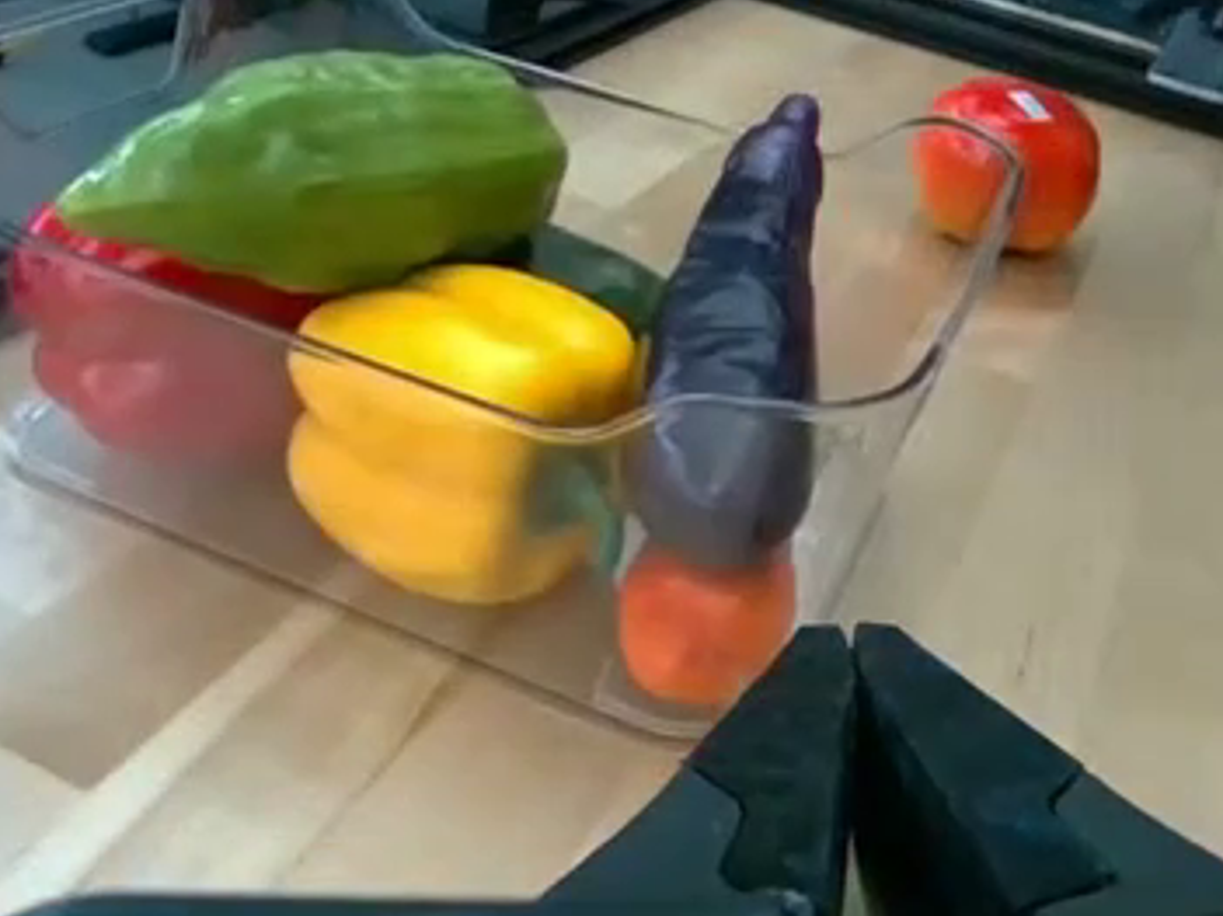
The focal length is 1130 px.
Work out how far the purple eggplant is from the camera's viewpoint.
Answer: Somewhere near 22.3 centimetres.
Estimate the camera's range to the green gourd at pixel <346, 168>.
Answer: It's 23.5 centimetres away.
Longest side of the green gourd at pixel <346, 168> — how long?
Answer: Best guess, 10.9 centimetres.
